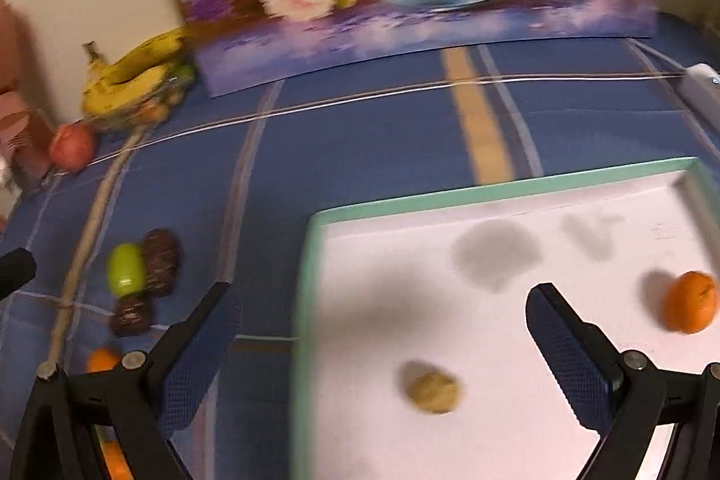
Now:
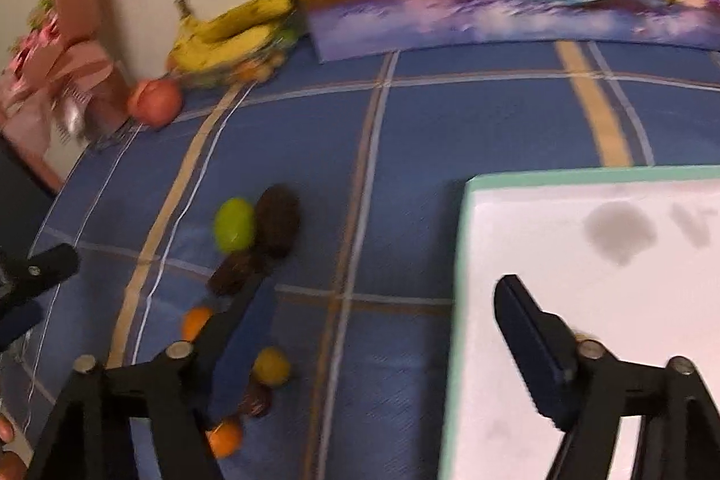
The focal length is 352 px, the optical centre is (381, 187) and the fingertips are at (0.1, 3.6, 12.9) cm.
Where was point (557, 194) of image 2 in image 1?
[418, 220]
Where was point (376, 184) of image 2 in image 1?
[246, 222]
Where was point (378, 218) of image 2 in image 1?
[247, 257]
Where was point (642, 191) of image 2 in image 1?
[524, 205]
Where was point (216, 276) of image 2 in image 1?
[114, 319]
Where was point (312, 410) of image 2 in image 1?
[197, 446]
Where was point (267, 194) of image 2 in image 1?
[147, 239]
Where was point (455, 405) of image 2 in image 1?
[303, 446]
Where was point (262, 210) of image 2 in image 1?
[144, 255]
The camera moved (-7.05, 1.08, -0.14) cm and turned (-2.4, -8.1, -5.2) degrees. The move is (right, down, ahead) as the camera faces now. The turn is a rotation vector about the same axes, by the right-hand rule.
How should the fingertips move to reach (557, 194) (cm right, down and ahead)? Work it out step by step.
Same point in image 1: (418, 220)
Lens distortion: too large to triangulate
Depth ≈ 22.9 cm
Right of the camera ≈ 12.6 cm
Down from the camera ≈ 0.5 cm
From the fingertips = (right, down, depth) - fingertips = (12.6, 0.5, 22.9) - (0.1, 3.6, 12.9) = (12.5, -3.1, 10.0) cm
Between the fingers? no
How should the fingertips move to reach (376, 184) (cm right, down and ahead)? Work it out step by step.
Same point in image 1: (246, 222)
Lens distortion: too large to triangulate
Depth ≈ 28.8 cm
Right of the camera = (x - centre x) * depth / focal length = (376 - 381) * 28.8 / 352 = -0.4 cm
Down from the camera = (y - centre y) * depth / focal length = (184 - 187) * 28.8 / 352 = -0.2 cm
From the fingertips = (right, down, depth) - fingertips = (-0.4, -0.2, 28.8) - (0.1, 3.6, 12.9) = (-0.5, -3.8, 15.9) cm
Between the fingers? no
